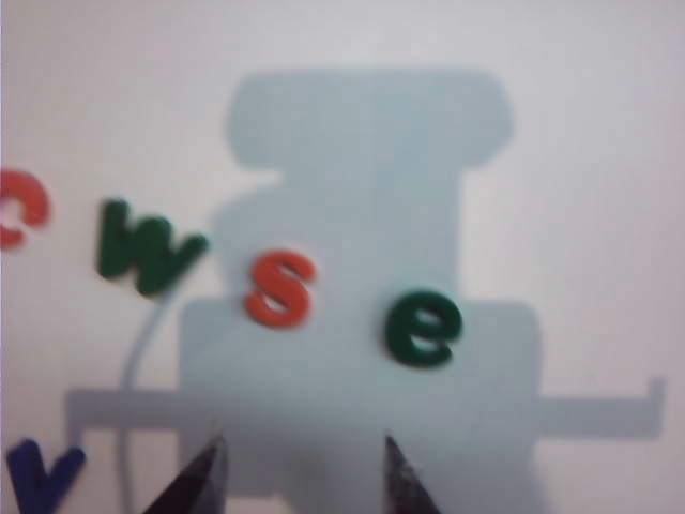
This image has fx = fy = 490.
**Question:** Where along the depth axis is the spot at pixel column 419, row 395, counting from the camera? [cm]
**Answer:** 15.2 cm

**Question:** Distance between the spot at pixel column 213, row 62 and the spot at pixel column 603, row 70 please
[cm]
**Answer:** 11.6 cm

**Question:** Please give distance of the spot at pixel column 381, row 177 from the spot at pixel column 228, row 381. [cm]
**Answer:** 8.0 cm

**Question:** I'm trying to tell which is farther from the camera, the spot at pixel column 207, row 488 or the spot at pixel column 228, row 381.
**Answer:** the spot at pixel column 228, row 381

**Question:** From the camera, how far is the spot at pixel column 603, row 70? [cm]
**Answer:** 14.4 cm

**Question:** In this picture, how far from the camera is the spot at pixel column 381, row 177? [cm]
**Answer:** 14.8 cm

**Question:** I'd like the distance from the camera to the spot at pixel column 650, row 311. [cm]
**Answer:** 14.8 cm

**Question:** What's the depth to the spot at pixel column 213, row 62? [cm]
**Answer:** 14.8 cm

